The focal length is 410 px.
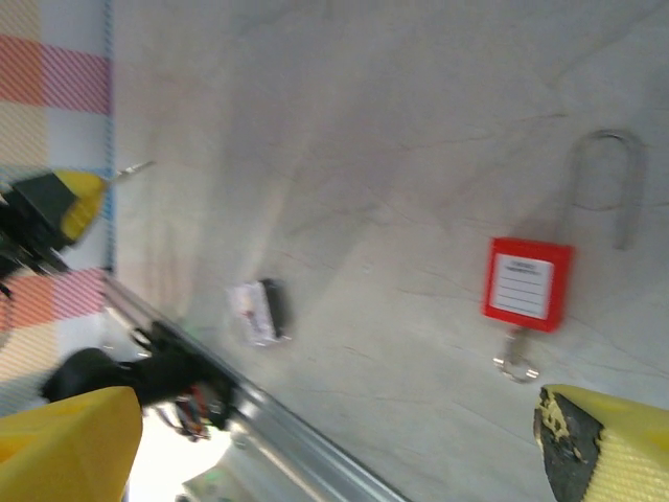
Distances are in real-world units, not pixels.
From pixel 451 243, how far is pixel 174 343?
1.355ft

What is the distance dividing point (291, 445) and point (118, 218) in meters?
0.457

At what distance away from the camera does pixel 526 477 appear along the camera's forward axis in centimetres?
24.7

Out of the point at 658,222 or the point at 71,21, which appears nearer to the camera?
the point at 658,222

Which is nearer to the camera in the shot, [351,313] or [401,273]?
[401,273]

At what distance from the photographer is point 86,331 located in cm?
73.8

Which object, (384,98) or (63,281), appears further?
(63,281)

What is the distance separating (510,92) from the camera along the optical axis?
0.230 m

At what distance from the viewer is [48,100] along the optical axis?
0.610 m

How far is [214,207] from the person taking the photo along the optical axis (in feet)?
1.479

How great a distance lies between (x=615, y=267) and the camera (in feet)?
0.673

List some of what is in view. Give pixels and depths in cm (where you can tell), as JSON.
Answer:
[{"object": "small silvery key", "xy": [131, 167], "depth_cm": 59.5}, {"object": "red padlock", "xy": [528, 282], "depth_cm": 21.5}, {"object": "small metal ring", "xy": [515, 366]}]

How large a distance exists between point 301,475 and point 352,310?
0.615 ft

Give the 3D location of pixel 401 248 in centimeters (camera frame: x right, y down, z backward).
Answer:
(5.1, -0.3, -29.1)

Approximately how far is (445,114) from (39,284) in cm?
69.8

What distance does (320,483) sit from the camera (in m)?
0.377

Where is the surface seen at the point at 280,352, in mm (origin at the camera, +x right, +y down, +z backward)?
(-47, 97, -399)

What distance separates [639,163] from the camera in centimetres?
19.4
